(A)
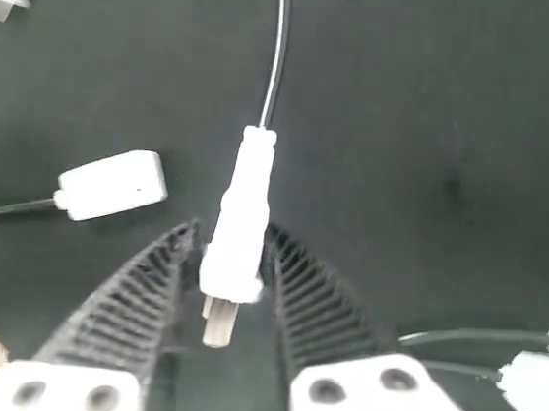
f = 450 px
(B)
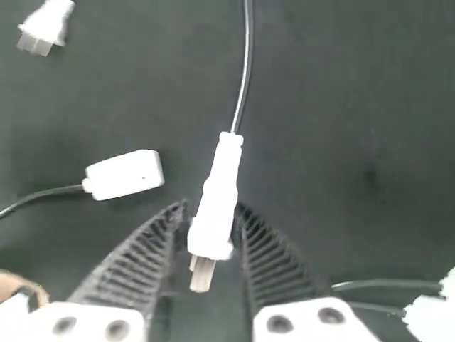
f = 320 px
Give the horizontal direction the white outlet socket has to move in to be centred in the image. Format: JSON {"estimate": "right"}
